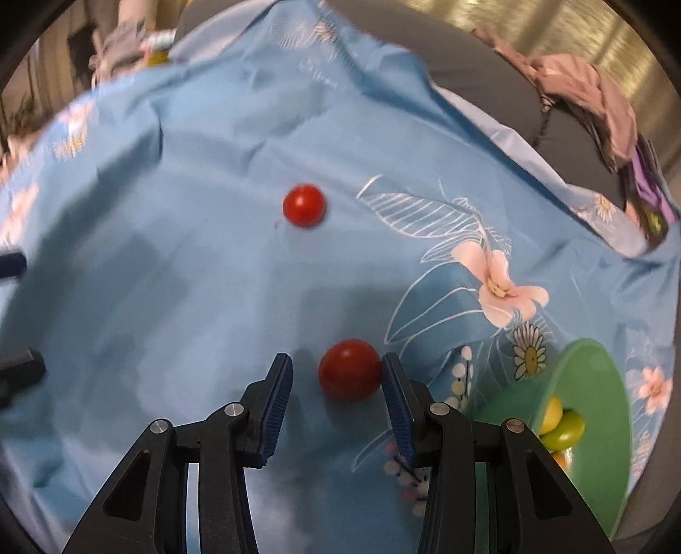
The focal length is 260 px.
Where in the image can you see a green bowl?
(604, 383)

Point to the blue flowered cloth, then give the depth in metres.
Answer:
(178, 264), 0.141 metres

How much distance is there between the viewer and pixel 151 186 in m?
0.16

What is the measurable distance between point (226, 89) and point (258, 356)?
1.064 ft

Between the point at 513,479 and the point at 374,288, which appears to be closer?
the point at 513,479

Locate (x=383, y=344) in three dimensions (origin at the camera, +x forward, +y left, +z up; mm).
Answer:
(153, -27, -31)

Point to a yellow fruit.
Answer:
(553,414)

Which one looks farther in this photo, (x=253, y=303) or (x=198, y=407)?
(x=253, y=303)

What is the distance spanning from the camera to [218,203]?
167mm

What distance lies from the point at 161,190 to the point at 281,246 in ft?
0.37

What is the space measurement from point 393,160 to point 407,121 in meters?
0.14

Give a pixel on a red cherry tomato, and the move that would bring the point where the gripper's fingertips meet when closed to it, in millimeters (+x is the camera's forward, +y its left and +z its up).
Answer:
(349, 370), offset (-12, -4, 1)

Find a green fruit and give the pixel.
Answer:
(564,432)

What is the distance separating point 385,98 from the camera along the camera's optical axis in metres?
0.32

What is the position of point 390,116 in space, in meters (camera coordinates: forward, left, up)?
(0.302, -0.071, 0.244)

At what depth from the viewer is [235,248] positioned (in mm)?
157

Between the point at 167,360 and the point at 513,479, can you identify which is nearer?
the point at 513,479

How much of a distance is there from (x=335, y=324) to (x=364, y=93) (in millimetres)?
376

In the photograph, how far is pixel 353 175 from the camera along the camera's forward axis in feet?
0.57

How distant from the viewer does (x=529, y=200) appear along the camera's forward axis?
30.3 centimetres

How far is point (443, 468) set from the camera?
1.99 inches

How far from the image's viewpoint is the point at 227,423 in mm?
68
